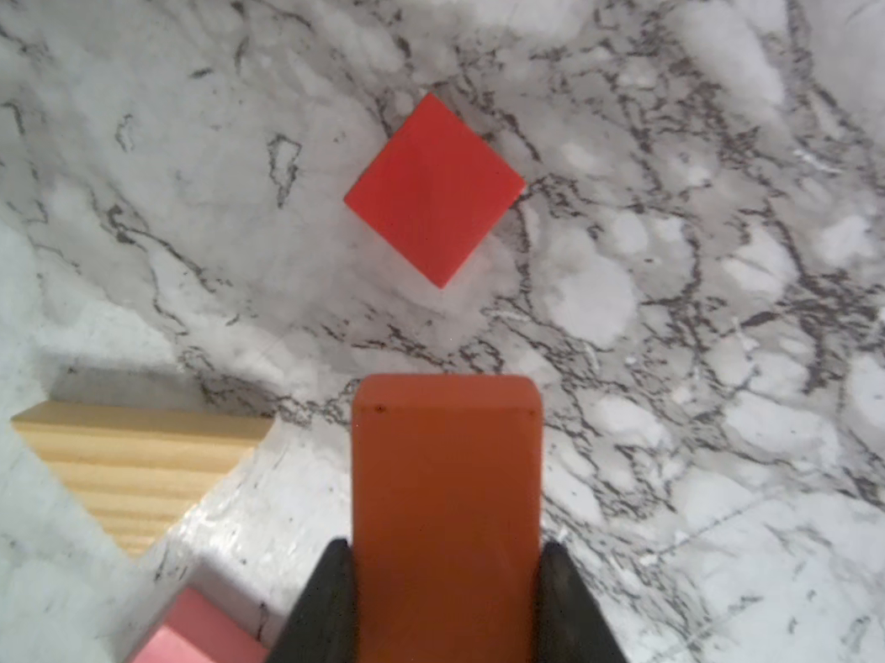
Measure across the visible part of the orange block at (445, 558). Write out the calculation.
Real span ≈ 2.8 cm
Endpoints: (354, 558), (537, 558)
Span in pixels = 537 − 354 = 183 px
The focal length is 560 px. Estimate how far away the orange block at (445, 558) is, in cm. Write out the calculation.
Distance from the camera = focal length × real span ÷ span in pixels = 560 × 2.8 ÷ 183 = 8.6 cm
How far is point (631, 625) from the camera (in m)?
0.15
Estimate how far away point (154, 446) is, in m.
0.13
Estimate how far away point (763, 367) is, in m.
0.15
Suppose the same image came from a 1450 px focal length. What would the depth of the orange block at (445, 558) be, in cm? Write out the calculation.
Distance from the camera = focal length × real span ÷ span in pixels = 1450 × 2.8 ÷ 183 = 22.2 cm
